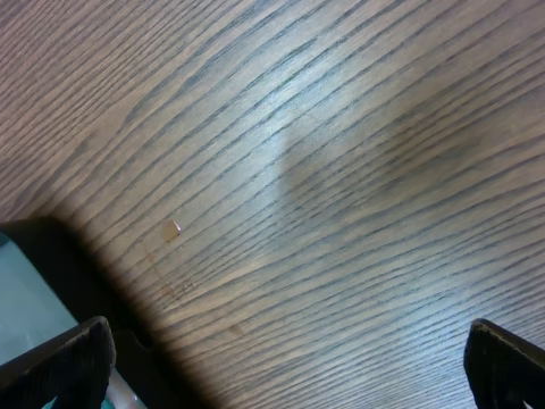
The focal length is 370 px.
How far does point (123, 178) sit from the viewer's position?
233mm

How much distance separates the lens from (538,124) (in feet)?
0.58

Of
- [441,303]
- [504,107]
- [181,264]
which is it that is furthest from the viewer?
[181,264]

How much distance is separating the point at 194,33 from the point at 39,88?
0.348 feet

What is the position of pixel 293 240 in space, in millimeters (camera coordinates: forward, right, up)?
(220, 13, -21)

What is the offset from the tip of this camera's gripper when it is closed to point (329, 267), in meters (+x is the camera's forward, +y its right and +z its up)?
(0.125, 0.031, -0.003)

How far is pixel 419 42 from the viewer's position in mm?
179

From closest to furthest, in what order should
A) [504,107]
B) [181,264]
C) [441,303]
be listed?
[504,107] < [441,303] < [181,264]

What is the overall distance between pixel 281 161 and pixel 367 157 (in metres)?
0.05

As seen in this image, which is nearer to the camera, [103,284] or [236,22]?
[236,22]

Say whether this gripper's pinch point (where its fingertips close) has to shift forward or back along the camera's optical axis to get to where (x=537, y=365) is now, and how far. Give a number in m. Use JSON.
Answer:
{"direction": "back", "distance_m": 0.028}

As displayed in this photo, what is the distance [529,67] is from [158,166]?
0.674 feet

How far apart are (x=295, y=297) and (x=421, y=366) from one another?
0.09 metres

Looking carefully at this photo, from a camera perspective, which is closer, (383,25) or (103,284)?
(383,25)

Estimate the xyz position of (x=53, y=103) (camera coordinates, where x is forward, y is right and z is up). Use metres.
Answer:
(0.229, -0.134, 0.061)

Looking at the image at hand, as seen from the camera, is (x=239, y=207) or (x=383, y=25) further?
(x=239, y=207)

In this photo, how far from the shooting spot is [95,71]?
0.22 metres

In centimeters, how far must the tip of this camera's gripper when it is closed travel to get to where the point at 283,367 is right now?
16.8

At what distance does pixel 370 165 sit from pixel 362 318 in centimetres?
9.5

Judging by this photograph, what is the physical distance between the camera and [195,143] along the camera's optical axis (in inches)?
8.54

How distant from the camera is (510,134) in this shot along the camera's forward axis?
180 millimetres

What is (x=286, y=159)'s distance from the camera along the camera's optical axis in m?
0.21

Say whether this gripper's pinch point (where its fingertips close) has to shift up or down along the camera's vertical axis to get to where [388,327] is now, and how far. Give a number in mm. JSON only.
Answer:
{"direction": "down", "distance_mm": 41}

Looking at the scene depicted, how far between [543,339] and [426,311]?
0.07 meters

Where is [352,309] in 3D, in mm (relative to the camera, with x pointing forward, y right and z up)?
(224, 49, -64)

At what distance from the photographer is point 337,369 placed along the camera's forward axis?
0.24 meters

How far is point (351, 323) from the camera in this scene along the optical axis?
22.6 cm
